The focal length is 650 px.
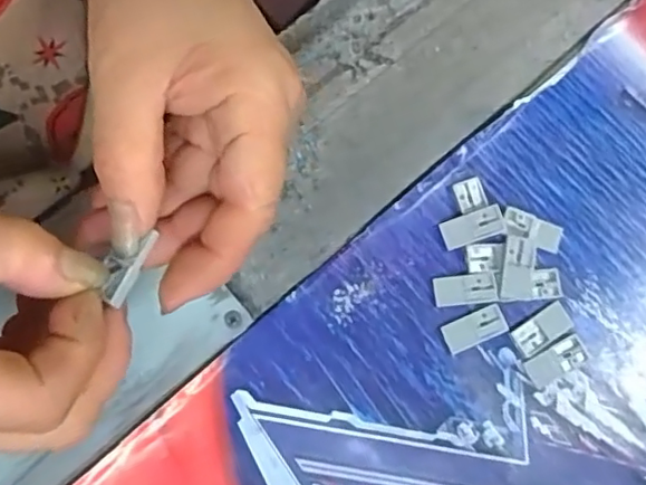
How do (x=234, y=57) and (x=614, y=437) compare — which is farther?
(x=614, y=437)

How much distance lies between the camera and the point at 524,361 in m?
0.298

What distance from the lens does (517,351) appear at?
298 millimetres

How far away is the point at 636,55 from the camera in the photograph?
0.329m

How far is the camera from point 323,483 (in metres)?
0.285

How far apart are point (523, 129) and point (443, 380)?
12.7 cm

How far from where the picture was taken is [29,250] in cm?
18.8

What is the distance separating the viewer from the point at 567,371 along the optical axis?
11.74 inches

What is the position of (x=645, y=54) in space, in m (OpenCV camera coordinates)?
(0.162, -0.096, 0.330)

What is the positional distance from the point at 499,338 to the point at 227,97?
0.173 metres

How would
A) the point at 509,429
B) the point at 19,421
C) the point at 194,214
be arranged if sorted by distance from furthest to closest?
the point at 509,429 → the point at 194,214 → the point at 19,421

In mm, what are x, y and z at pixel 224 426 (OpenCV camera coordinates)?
(-43, 79, 286)

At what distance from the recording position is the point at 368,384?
29.2 centimetres

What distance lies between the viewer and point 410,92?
320 mm

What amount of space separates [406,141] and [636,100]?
0.117 m

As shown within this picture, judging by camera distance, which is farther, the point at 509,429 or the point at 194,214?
the point at 509,429

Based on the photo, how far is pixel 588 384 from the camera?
0.298 m

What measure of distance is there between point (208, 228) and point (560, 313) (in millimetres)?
177

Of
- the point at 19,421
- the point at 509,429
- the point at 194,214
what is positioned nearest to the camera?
the point at 19,421

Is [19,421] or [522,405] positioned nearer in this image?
[19,421]

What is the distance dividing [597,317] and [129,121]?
0.739ft

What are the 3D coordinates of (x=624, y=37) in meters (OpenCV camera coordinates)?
(0.151, -0.104, 0.329)

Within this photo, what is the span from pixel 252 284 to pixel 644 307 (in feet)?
0.593
